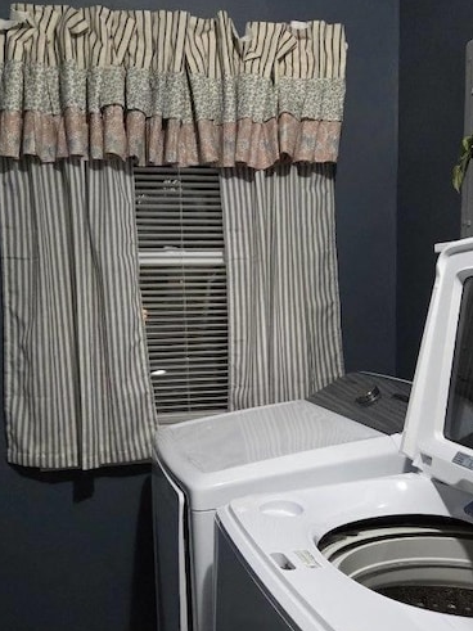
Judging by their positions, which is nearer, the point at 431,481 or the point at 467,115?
the point at 431,481

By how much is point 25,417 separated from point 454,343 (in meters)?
1.45

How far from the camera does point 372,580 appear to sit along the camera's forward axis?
1.28m

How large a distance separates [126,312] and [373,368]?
95 centimetres

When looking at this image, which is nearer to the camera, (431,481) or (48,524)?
(431,481)

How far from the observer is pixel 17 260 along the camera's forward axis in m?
2.27

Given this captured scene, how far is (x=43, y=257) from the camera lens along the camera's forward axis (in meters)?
2.24

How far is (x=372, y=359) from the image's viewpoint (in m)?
2.62

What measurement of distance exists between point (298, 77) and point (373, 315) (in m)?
0.85

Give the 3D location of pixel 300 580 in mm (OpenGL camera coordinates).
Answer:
(89, -371, -971)

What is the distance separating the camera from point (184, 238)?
2.44 meters

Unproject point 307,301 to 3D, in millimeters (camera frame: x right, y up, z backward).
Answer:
(242, 45, -2431)

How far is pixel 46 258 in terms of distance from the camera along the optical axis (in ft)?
7.37

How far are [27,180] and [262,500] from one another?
1409 millimetres

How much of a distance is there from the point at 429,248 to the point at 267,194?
0.56 m

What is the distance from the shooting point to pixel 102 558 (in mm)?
2402

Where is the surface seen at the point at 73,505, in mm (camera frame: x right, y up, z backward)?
(-548, -642, -2373)

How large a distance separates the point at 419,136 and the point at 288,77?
0.48m

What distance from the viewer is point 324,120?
2.35 meters

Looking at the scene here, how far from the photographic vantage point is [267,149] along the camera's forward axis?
233 centimetres
